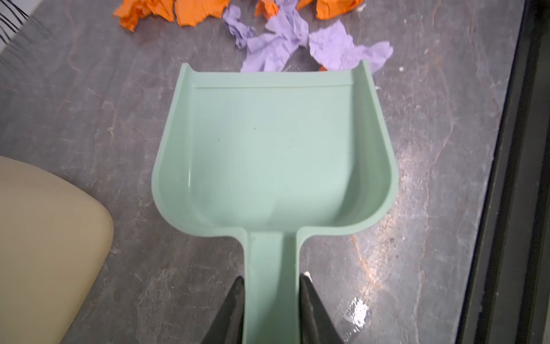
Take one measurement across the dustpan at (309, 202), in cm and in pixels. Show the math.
Actual span ≈ 12.1 cm
Edges: (155, 204), (393, 201)
Apparent span = √((393 − 155)² + (204 − 201)²) = 238 px
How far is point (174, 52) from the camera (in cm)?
27.8
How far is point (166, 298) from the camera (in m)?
0.203
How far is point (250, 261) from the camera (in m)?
0.085
